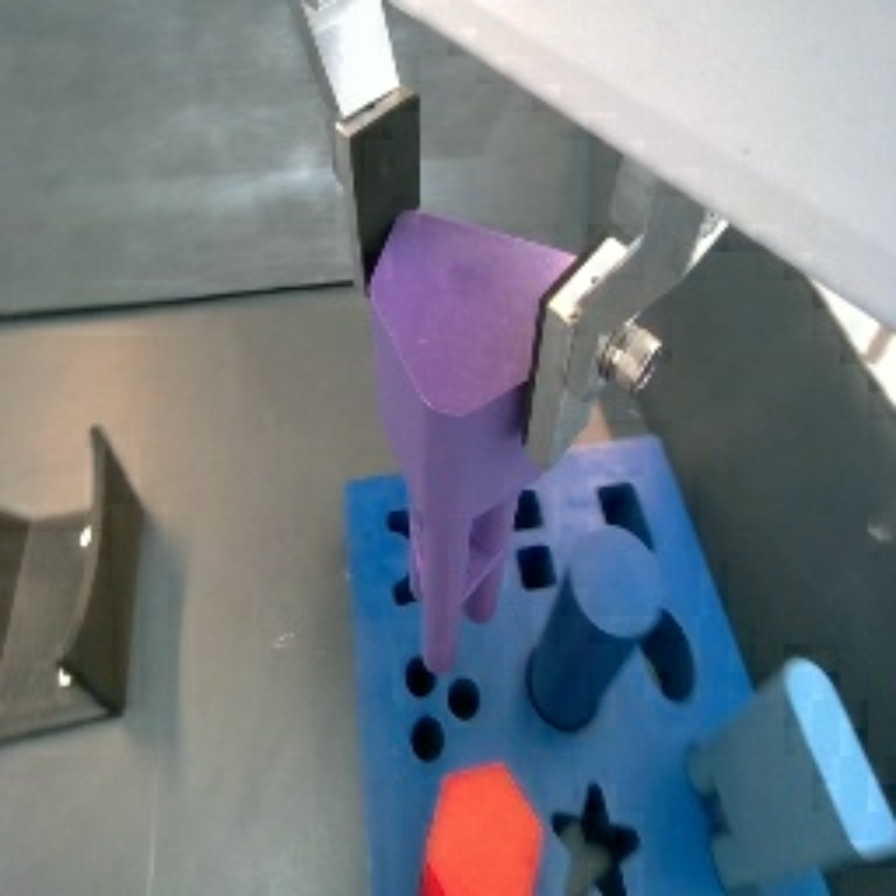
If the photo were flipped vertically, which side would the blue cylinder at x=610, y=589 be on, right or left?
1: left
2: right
2: right
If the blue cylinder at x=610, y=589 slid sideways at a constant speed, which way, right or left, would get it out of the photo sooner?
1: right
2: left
1: right
